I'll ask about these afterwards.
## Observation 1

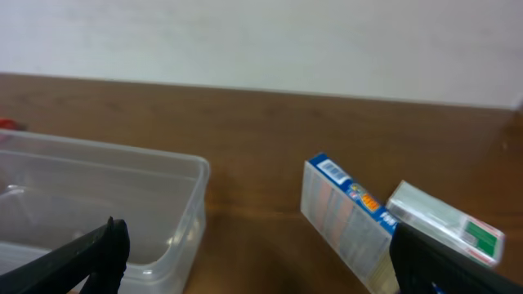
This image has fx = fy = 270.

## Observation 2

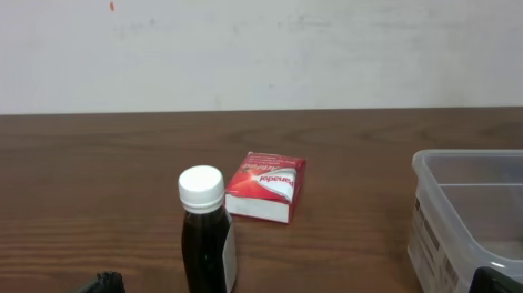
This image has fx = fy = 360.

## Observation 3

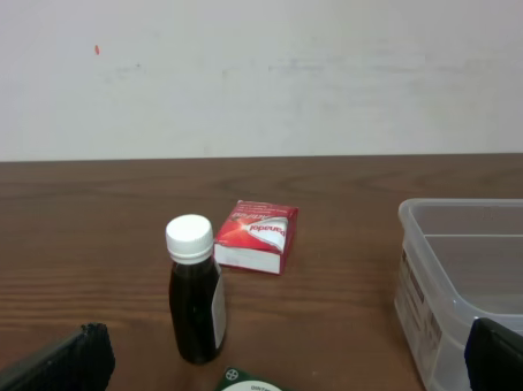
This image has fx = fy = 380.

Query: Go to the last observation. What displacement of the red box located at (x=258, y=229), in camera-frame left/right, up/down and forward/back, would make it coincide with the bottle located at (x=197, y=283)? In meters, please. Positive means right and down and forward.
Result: -0.033, +0.029, -0.128
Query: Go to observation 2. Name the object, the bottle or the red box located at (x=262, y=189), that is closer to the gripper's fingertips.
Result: bottle
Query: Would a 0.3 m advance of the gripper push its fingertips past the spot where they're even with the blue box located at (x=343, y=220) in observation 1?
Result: Yes
